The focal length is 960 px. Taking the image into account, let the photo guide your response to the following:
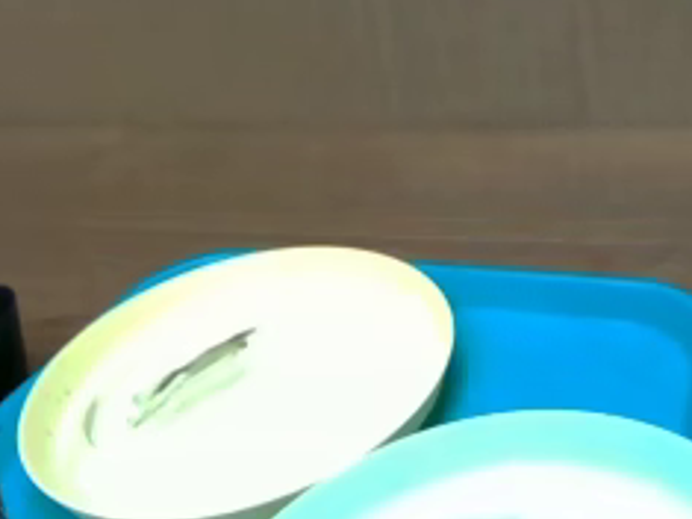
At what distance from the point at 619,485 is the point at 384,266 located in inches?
7.15

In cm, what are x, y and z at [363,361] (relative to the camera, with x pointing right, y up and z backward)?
(1.0, -4.5, -43.9)

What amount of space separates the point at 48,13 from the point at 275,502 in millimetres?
569

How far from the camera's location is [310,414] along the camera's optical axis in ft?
1.365

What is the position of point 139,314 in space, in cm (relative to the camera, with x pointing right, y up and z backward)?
(-9.9, -2.6, -49.0)

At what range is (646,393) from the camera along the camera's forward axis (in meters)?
0.381

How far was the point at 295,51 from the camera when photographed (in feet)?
2.328

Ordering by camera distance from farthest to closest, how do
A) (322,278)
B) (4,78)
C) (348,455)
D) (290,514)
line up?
1. (4,78)
2. (322,278)
3. (348,455)
4. (290,514)

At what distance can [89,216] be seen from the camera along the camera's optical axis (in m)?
0.655

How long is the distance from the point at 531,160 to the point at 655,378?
0.795 feet

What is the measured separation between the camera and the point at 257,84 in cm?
74.1

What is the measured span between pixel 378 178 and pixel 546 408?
0.269 m

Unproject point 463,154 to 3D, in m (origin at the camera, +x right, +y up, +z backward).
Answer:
(0.080, 0.070, -0.630)

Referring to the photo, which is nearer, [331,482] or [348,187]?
[331,482]

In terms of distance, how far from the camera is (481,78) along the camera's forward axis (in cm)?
65.5

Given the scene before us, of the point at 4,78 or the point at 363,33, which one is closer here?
the point at 363,33

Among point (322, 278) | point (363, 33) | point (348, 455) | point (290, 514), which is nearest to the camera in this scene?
point (290, 514)

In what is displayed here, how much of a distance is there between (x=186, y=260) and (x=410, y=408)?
0.688 ft

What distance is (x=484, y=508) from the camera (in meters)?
0.341

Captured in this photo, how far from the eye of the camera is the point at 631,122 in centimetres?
62.1

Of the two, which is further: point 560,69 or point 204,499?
point 560,69

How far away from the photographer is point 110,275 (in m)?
0.575

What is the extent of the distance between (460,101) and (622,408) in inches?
13.48
